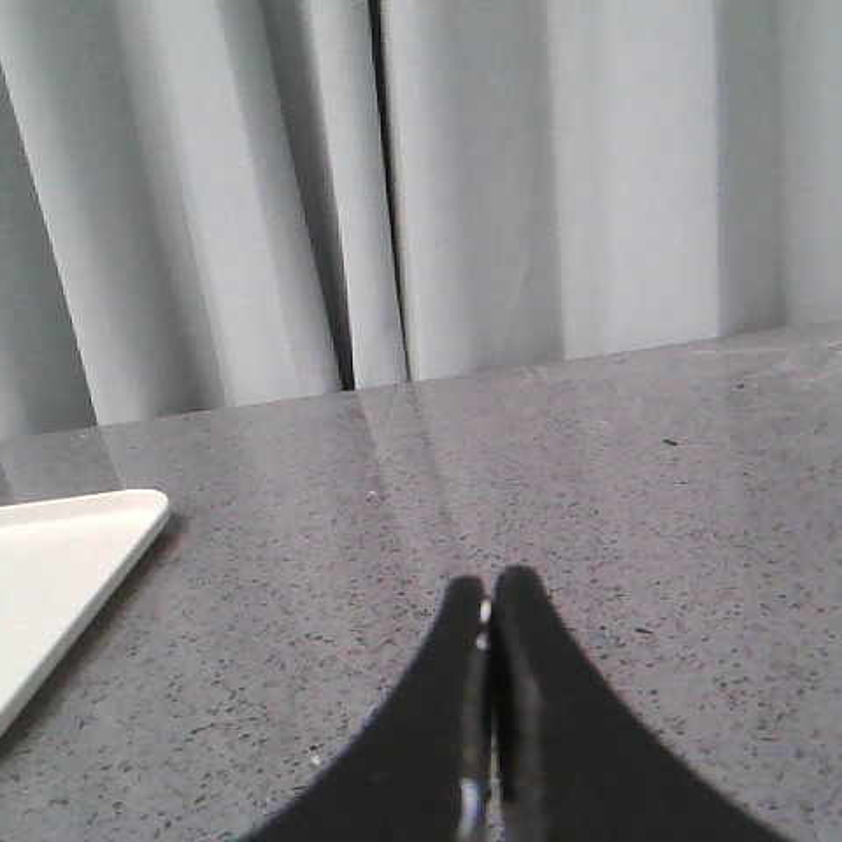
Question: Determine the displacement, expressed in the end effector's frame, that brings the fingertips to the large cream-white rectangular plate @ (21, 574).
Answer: left 0.230m, then down 0.156m, then forward 0.267m

